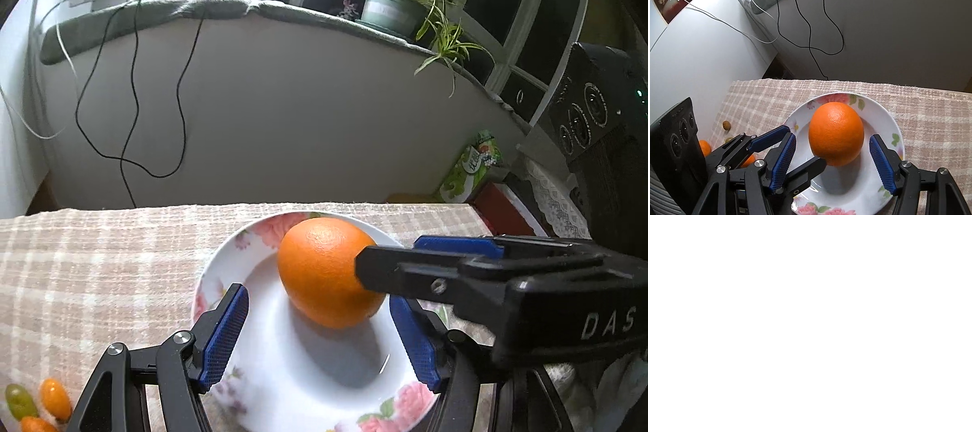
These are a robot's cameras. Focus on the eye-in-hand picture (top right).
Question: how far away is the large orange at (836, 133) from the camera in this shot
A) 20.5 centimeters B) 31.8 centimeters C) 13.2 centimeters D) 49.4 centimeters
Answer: C

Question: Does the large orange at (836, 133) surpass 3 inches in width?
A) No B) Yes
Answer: A

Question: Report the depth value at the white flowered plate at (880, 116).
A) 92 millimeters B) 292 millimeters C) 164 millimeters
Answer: C

